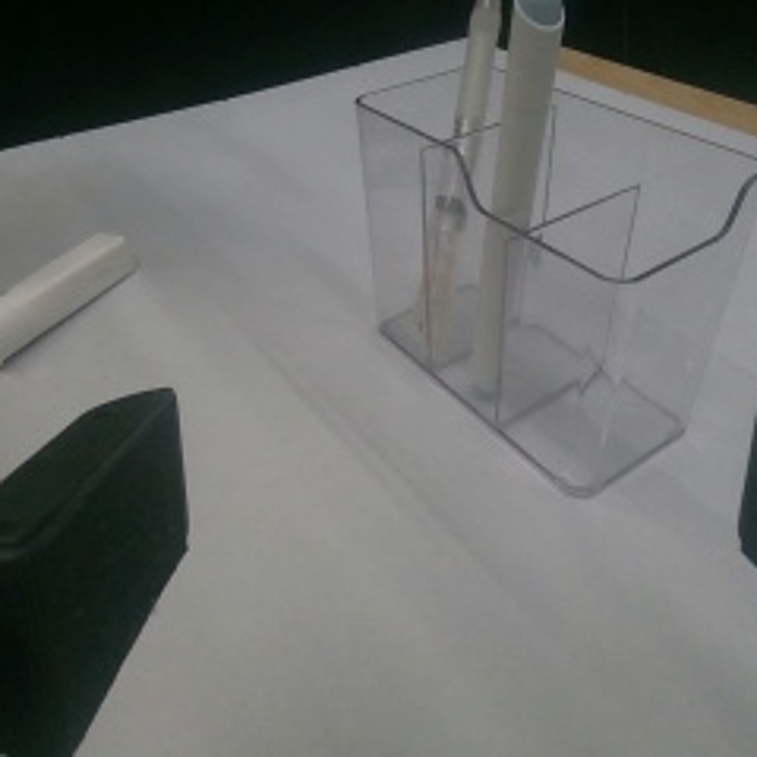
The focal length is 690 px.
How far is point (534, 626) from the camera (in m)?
0.20
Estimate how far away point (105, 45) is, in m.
0.71
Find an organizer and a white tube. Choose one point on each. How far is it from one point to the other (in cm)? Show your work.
Organizer: pixel (622, 260), depth ≈ 23.7 cm
White tube: pixel (1, 326), depth ≈ 29.4 cm
Gap in the image plane ≈ 24.8 cm
Depth gap = 29.4 - 23.7 = 5.7 cm
Distance = √(gap in the image plane² + depth gap²) = √(24.8² + 5.7²) = 25.4 cm
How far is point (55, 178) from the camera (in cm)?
44.9
